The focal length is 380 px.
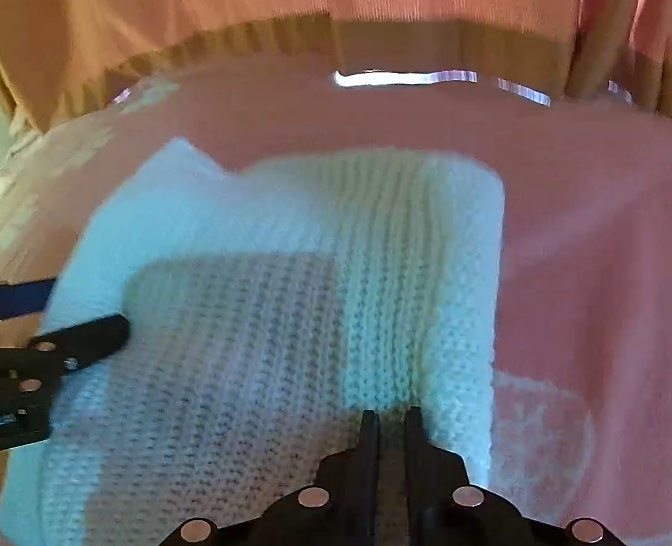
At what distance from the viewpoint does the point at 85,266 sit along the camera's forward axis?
168 millimetres

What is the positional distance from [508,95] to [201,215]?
1.073 ft

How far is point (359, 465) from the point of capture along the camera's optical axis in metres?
0.085

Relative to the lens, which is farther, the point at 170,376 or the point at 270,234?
the point at 270,234

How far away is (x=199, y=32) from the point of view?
1.517 feet

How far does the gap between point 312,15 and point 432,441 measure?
1.622 ft

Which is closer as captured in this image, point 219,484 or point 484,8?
point 219,484

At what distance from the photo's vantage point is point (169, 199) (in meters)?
0.196

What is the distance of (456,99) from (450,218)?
10.28 inches

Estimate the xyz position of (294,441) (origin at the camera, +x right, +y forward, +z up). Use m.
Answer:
(-0.015, 0.120, -0.056)

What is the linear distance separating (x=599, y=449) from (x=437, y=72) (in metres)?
0.399

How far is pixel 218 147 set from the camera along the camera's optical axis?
1.145 feet

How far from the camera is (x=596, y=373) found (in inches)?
5.75

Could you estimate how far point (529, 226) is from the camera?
8.58 inches

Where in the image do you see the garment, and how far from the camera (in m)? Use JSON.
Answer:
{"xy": [271, 346], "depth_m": 0.136}

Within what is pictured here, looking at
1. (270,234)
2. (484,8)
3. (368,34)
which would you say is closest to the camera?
(270,234)

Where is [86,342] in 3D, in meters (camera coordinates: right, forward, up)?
(-0.107, 0.135, -0.024)

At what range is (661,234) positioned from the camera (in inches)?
7.93
